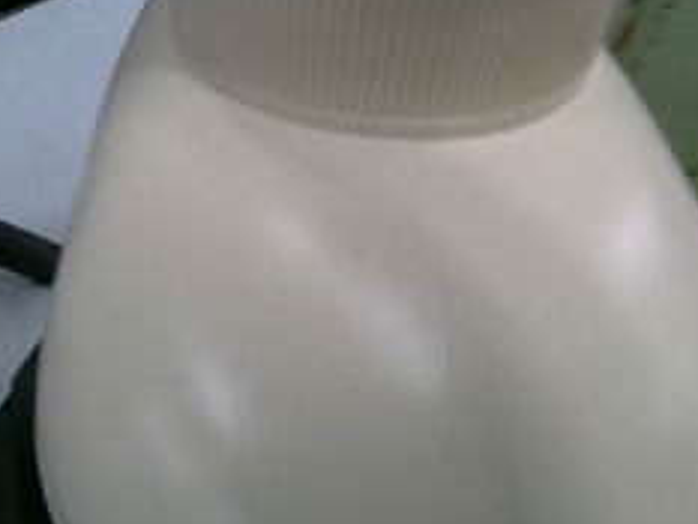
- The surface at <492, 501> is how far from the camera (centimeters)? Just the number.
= 5.9
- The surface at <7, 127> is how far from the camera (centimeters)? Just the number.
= 34.4
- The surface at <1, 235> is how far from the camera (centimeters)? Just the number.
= 26.2
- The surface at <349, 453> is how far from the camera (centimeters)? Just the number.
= 5.7
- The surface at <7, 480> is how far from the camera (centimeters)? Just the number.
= 6.5
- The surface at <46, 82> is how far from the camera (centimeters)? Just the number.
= 36.4
